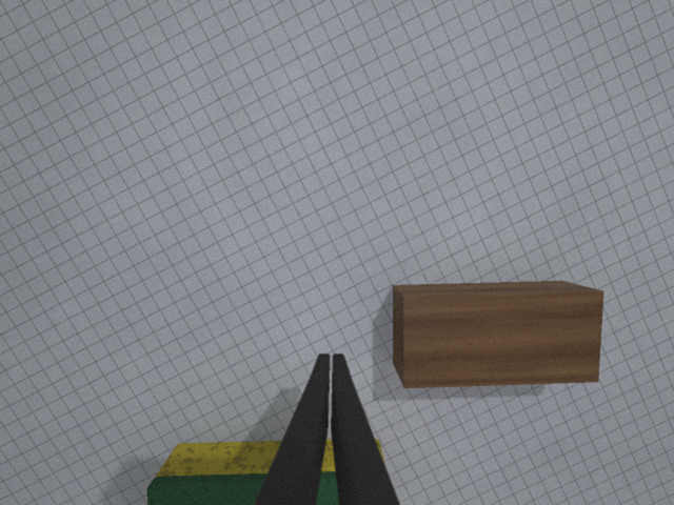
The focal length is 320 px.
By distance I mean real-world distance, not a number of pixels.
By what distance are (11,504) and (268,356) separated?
16.0 centimetres

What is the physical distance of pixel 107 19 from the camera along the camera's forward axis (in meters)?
0.15

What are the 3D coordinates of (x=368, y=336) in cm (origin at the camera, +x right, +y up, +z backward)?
(1.6, -4.3, -16.5)

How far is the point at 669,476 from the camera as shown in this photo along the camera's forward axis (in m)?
0.18

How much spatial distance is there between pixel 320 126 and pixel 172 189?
0.08 m

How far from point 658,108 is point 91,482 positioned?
0.35 m

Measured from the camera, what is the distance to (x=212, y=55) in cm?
15.0

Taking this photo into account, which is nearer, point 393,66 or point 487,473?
point 393,66

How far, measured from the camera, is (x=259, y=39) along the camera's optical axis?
0.492 ft

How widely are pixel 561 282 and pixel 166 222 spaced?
0.20 metres

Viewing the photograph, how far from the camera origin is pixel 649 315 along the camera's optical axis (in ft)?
0.55

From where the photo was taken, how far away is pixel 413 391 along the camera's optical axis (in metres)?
0.17

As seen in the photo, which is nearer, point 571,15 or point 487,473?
point 571,15

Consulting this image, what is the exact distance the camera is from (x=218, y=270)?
0.16 metres

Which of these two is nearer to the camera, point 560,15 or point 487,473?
point 560,15

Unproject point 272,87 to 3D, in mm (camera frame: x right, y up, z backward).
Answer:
(-31, 79, -152)

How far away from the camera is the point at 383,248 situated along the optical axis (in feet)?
0.53
